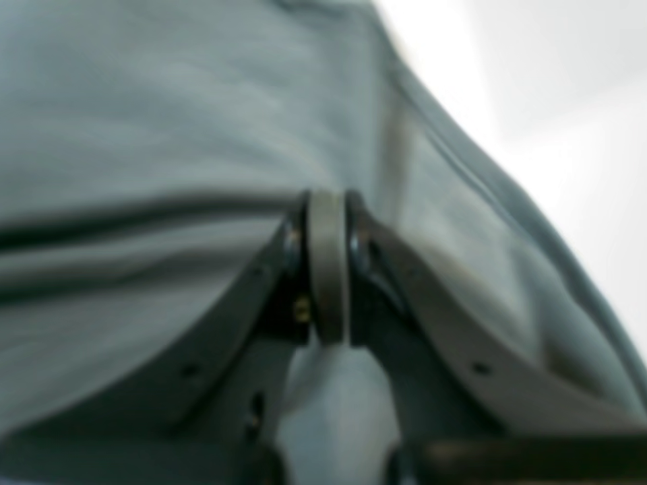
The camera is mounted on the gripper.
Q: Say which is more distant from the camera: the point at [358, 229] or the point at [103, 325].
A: The point at [103, 325]
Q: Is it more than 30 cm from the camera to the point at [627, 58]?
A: Nope
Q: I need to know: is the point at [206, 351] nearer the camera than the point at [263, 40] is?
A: Yep
